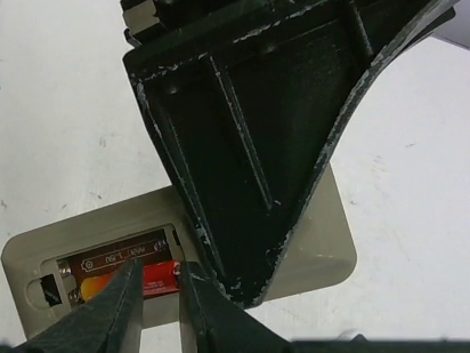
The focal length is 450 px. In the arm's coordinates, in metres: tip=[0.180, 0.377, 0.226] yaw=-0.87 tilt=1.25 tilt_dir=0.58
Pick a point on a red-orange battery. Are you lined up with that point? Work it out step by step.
Red-orange battery: at (160, 275)
Spot straight below the gripper: (153, 277)
Gap right in the image ≈ 0.002 m
Gap up in the image ≈ 0.001 m
Image right, in the arm's axes = (cos(yaw), sin(yaw)) = (cos(-0.87), sin(-0.87)) = (0.645, -0.764)
Image up, in the arm's axes = (-sin(yaw), cos(yaw)) = (0.764, 0.645)
Move = gap right × image right + gap up × image up = 0.002 × (0.645, -0.764) + 0.001 × (0.764, 0.645) = (0.002, -0.001) m
Target = tip + move = (0.180, 0.377) + (0.002, -0.001) = (0.182, 0.376) m
Distance to move = √(0.002² + (-0.001)²) = 0.002 m
Lined up (within 0.02 m)? 0.002 < 0.02, so yes
